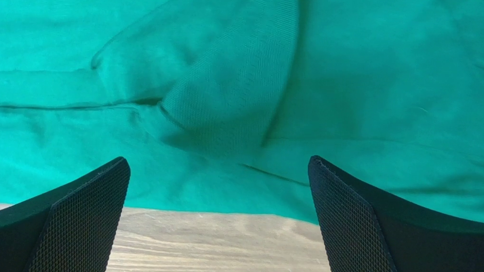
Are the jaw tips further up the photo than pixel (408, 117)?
No.
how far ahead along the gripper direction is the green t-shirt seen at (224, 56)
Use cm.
Roughly 6.2 cm.
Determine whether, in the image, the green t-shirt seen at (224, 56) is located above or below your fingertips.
Above.
